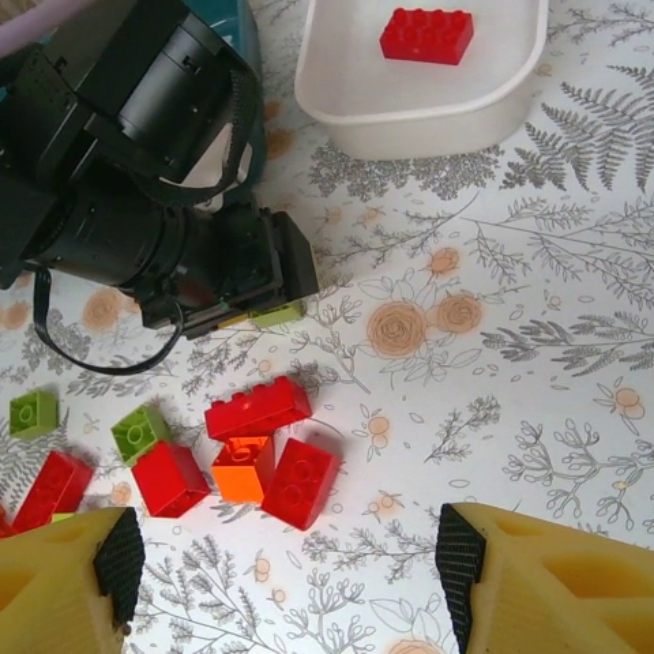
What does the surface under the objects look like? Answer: It is a white surface printed with grey leafy plants and peach-coloured flowers.
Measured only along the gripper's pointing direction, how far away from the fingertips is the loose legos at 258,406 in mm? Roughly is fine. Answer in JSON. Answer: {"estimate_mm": 217}
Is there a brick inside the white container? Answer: Yes, a red one.
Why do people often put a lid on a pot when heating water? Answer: A lid keeps the heat in, so the water boils faster.
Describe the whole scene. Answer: Red, green and orange toy bricks lie on a patterned surface, with one more brick in a white container at the top. A black robotic device reaches in from the left, and two yellow gripper fingers with dark pads show at the bottom corners.
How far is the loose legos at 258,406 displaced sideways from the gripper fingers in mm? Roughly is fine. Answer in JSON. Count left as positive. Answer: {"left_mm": 16}
